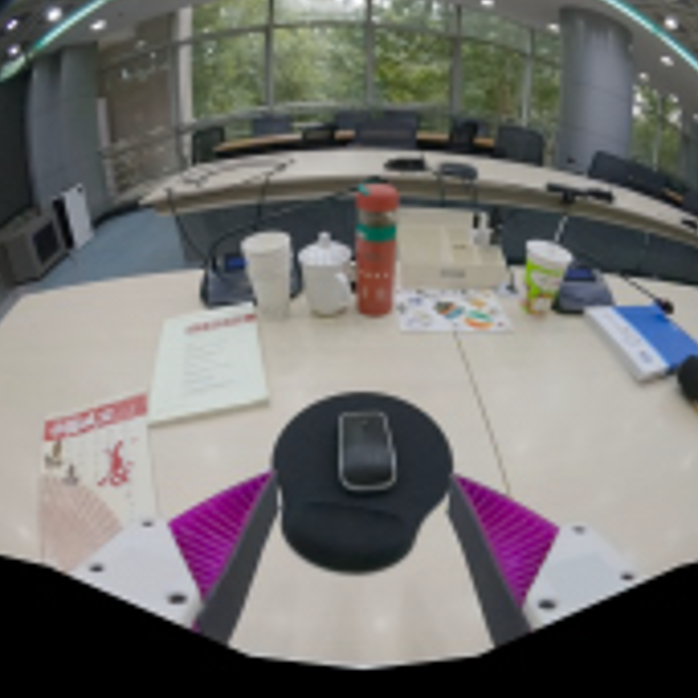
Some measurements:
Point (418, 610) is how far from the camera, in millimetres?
264 millimetres
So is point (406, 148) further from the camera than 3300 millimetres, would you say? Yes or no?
no
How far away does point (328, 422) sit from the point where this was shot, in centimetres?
44.5 centimetres
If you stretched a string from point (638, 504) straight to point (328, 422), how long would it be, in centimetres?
43.4 centimetres
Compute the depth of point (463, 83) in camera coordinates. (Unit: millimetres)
4001 millimetres
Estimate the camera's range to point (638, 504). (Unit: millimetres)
307 millimetres
